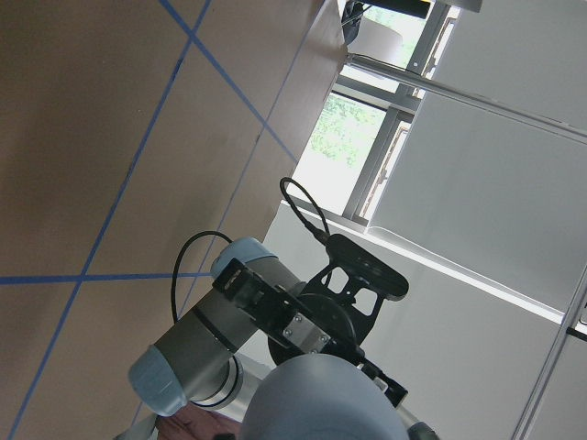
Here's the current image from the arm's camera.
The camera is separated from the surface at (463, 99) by 131cm.
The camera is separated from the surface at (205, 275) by 108cm.
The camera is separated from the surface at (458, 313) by 233cm.
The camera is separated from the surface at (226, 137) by 87cm.
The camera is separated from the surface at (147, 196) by 70cm.
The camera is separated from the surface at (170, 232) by 82cm.
